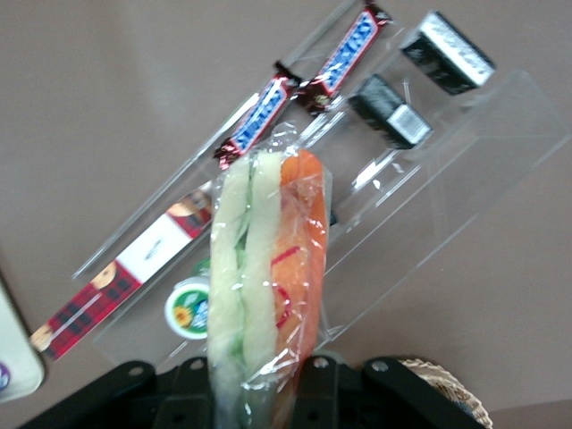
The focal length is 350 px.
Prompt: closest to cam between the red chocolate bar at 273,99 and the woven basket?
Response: red chocolate bar

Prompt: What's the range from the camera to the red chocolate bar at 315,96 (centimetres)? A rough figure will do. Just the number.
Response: 40

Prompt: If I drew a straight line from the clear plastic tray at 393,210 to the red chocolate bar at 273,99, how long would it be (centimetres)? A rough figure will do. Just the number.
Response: 22

